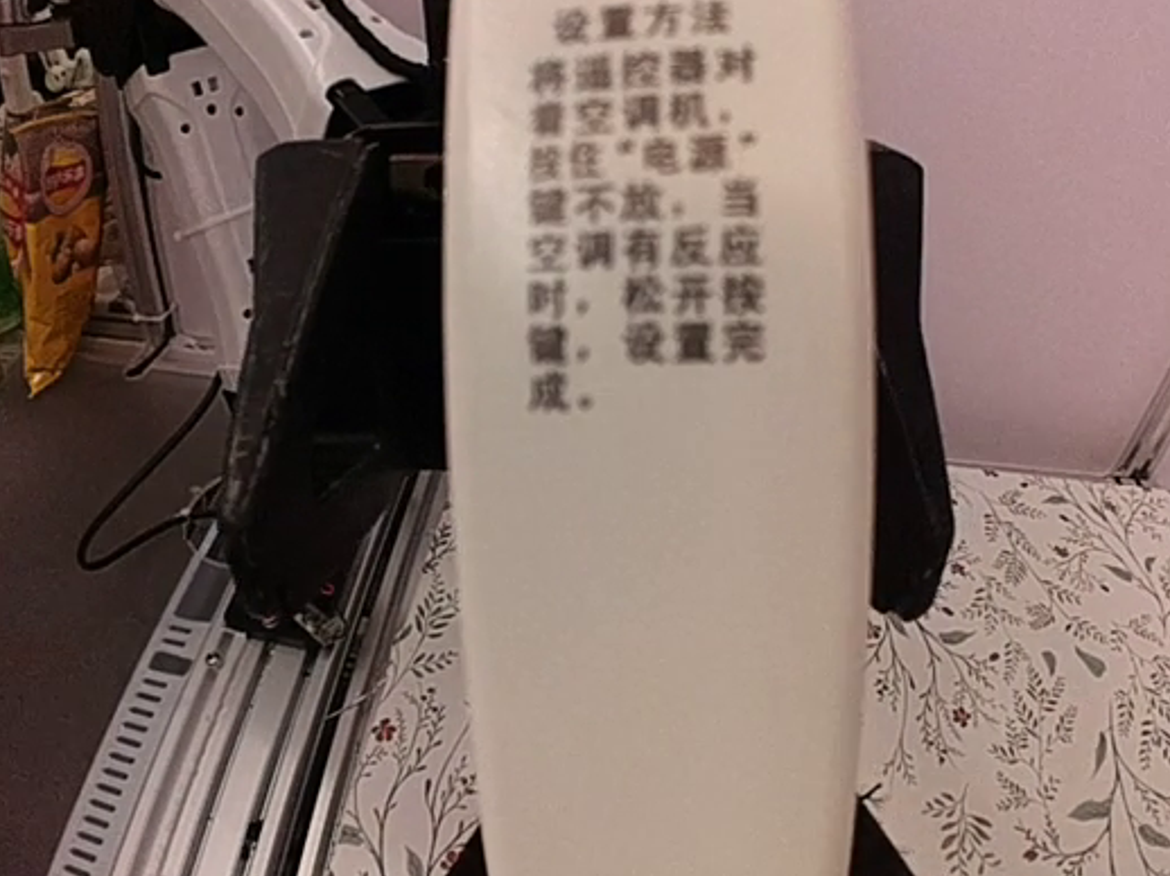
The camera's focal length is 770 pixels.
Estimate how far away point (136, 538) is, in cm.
45.2
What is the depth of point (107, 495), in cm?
48.9
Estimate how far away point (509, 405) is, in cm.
5.0
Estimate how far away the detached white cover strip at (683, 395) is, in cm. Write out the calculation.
Actual span ≈ 2.8 cm
Edge pixels: (450, 395), (872, 395)
Span in the image = 872 - 450 = 422 px
Depth = focal length * actual span / span in the image = 770 * 2.8 / 422 = 5.1 cm
